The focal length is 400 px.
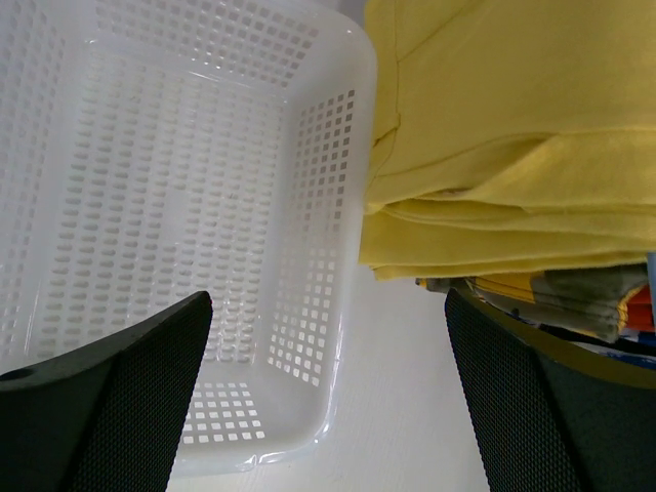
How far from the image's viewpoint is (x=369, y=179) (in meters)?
0.30

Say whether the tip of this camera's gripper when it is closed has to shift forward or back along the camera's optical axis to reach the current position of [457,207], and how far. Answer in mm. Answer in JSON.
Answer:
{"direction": "forward", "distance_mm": 68}

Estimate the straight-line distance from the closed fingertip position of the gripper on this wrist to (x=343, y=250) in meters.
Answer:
0.16

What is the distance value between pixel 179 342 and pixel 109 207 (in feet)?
0.87

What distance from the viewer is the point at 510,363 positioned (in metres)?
0.09

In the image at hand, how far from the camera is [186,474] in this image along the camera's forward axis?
0.26m

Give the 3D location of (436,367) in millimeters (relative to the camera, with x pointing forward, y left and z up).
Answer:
(479, -126, -142)

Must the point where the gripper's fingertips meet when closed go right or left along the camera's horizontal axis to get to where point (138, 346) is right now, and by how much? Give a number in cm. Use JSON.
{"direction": "left", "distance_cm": 4.3}

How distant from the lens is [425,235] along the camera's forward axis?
0.26 meters

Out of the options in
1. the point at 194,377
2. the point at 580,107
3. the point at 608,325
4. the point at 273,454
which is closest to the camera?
the point at 194,377

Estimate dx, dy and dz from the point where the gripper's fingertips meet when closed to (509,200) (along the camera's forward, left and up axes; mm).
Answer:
(28, -81, 39)

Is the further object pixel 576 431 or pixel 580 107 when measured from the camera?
pixel 580 107

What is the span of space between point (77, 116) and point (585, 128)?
0.36 metres

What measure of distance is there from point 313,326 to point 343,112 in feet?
0.59

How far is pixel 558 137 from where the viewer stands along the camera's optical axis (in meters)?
0.16

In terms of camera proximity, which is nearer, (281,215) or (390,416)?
(281,215)

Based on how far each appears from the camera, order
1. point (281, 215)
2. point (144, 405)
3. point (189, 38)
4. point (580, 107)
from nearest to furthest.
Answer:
point (144, 405) → point (580, 107) → point (189, 38) → point (281, 215)

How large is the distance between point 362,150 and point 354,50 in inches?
3.19

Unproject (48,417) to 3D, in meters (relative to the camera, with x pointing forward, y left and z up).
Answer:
(0.064, 0.046, -0.027)

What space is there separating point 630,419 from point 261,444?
27.5cm

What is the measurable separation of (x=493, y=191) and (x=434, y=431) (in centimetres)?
38.8

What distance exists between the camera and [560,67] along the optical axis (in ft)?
0.53

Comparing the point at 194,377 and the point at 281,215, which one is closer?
the point at 194,377

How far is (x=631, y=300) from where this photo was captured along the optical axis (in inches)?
12.21

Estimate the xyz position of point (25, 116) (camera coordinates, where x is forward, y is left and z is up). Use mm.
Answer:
(280, 216, 94)

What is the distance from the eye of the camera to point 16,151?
0.900ft

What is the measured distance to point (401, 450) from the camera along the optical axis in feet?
1.50
